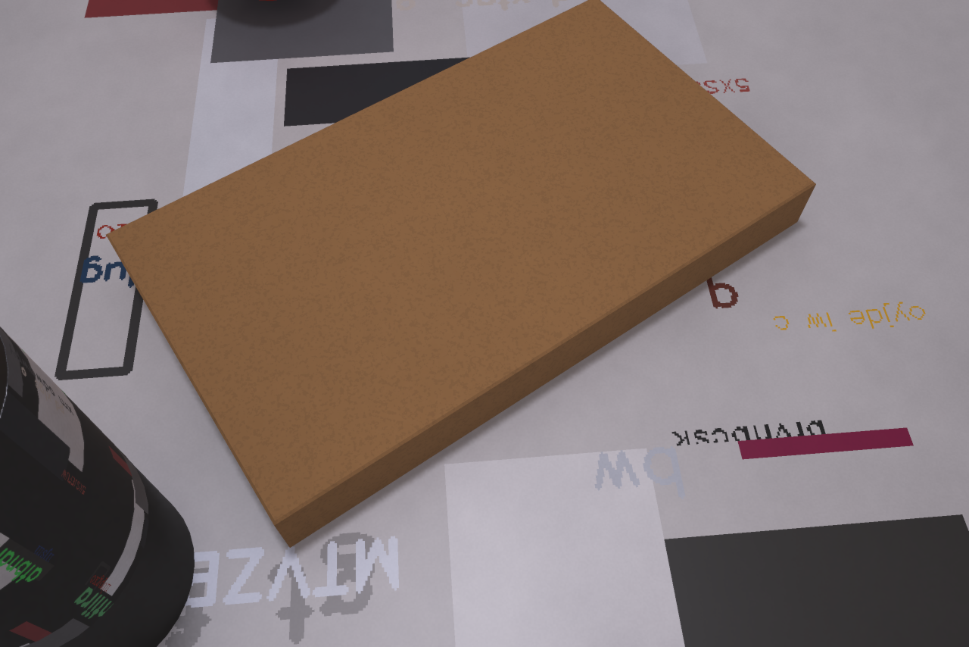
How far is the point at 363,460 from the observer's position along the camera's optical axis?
0.806 ft

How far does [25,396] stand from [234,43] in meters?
0.252

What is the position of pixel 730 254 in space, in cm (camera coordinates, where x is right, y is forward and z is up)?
(8.7, 29.9, 2.5)

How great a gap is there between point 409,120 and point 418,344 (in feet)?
0.317

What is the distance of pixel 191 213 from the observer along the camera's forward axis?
0.963ft

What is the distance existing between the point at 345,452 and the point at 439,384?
35 mm

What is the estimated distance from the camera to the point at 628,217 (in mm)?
291

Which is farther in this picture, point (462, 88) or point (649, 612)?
point (462, 88)

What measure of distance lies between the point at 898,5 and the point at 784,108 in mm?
90

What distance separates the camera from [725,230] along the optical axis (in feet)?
0.944

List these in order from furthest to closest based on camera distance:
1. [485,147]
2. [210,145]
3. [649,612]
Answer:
[210,145] > [485,147] > [649,612]

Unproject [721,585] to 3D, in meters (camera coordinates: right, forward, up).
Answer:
(0.070, 0.249, -0.077)

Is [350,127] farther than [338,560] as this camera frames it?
Yes

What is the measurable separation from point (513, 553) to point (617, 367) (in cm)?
7.3

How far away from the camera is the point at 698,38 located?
0.372m

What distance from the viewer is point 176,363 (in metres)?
0.289

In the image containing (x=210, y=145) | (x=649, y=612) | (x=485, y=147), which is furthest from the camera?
(x=210, y=145)

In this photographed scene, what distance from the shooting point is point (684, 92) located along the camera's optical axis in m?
0.322

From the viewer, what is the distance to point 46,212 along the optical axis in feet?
1.062

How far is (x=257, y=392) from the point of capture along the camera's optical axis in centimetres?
25.7

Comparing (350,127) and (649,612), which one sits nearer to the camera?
(649,612)

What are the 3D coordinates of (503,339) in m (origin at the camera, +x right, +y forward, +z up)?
(0.006, 0.266, -0.005)

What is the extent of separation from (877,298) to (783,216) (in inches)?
1.75
